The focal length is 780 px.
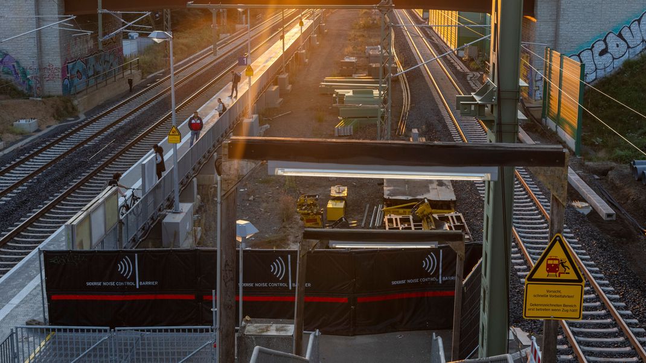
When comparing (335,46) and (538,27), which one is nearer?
(538,27)

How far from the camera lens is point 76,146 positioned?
2811cm

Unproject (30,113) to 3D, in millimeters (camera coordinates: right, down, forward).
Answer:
(-12451, -2891, 33219)

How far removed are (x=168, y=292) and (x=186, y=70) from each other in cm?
3504

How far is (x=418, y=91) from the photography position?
4241 cm

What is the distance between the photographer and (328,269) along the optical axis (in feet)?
46.4

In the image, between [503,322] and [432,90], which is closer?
[503,322]

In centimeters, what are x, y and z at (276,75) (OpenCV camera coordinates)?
(-265, -600, 4419)

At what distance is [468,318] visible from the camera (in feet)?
40.2

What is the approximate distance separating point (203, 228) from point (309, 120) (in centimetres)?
1609

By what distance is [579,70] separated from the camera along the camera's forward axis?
93.3 feet

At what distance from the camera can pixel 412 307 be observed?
14500 mm

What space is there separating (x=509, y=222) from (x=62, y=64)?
32.5 meters

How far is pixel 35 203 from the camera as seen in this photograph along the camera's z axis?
70.5ft

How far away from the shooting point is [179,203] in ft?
66.4

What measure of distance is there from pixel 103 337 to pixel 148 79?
117ft

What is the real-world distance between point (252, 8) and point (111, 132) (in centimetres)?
777

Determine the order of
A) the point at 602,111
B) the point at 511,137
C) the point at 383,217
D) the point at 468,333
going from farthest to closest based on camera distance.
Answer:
the point at 602,111, the point at 383,217, the point at 468,333, the point at 511,137

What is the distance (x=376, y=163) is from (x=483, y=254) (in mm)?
2686

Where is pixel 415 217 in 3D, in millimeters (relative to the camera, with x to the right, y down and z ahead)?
(2486, 964, 20938)

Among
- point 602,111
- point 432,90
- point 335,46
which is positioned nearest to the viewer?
point 602,111

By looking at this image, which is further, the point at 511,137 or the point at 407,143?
the point at 511,137

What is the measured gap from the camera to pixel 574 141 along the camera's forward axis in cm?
2922
